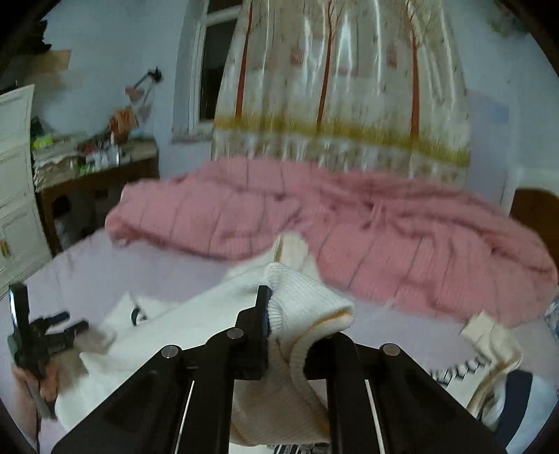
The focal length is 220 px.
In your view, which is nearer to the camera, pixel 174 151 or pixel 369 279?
pixel 369 279

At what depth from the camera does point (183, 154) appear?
1.260 metres

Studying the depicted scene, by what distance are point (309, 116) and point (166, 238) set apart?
85.8cm

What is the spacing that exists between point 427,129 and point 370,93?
0.320 meters

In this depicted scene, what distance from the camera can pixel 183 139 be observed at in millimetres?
1217

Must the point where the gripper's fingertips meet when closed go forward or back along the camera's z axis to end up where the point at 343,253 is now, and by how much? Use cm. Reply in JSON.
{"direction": "forward", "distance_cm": 34.6}

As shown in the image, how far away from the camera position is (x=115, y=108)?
1.178m

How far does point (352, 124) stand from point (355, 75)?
243 millimetres

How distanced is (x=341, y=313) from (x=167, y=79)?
1.690 meters

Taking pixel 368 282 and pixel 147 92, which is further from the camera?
pixel 147 92

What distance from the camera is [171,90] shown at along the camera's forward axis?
1.094 m

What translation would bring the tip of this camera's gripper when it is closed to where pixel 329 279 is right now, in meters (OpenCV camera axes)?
(0.116, 0.065, 0.353)

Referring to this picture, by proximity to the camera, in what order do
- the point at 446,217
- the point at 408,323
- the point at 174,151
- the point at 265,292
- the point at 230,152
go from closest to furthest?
the point at 265,292 < the point at 408,323 < the point at 446,217 < the point at 230,152 < the point at 174,151

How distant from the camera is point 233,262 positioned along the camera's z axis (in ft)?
1.787

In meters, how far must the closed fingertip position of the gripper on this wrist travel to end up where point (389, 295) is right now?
0.384

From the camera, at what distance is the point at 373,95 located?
0.711 meters

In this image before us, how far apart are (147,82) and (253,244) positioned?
5.074ft

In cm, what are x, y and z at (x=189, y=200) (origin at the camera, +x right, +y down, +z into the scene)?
(-23.5, -9.2, 53.2)

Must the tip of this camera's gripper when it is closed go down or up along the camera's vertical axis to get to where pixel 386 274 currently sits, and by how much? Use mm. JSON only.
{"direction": "down", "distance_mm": 48}

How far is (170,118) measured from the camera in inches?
46.61

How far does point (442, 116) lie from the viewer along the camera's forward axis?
0.668m

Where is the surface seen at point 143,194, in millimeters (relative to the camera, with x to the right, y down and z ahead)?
(-405, -122, 546)

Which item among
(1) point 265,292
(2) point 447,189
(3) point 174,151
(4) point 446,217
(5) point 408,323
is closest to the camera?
(1) point 265,292

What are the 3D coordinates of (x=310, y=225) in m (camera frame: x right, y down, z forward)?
(0.083, -0.027, 0.555)

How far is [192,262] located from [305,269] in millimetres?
307

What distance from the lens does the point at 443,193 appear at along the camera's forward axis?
1.669 feet

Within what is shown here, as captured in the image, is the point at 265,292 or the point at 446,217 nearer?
the point at 265,292
